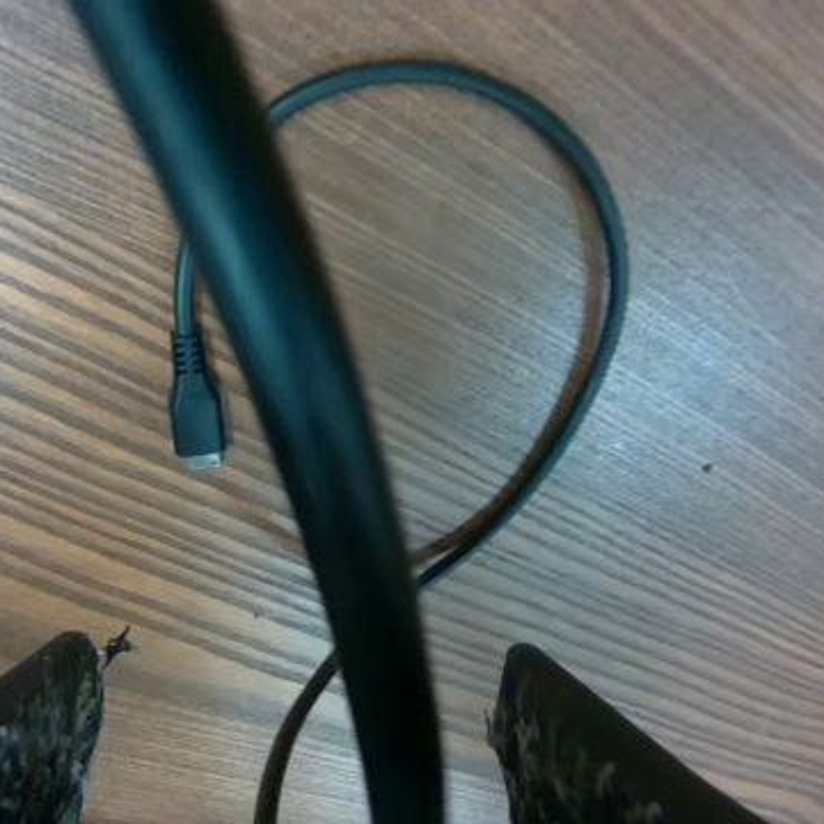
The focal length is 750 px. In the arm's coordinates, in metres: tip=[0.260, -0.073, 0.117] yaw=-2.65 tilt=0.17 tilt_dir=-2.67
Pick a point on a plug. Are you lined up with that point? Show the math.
Plug: at (197, 410)
Spot straight below the gripper: (225, 329)
Gap right in the image ≈ -0.009 m
Gap up in the image ≈ -0.023 m
Image right, in the arm's axes = (cos(yaw), sin(yaw)) = (cos(-2.65), sin(-2.65)) = (-0.882, -0.472)
Image up, in the arm's axes = (-sin(yaw), cos(yaw)) = (0.472, -0.882)
Move = gap right × image right + gap up × image up = -0.009 × (-0.882, -0.472) + (-0.023) × (0.472, -0.882) = (-0.003, 0.025) m
Goal = tip + move = (0.260, -0.073) + (-0.003, 0.025) = (0.257, -0.048) m
Distance to move = √((-0.003)² + 0.025²) = 0.025 m
Lined up (within 0.02 m)? 0.025 ≥ 0.02, so no
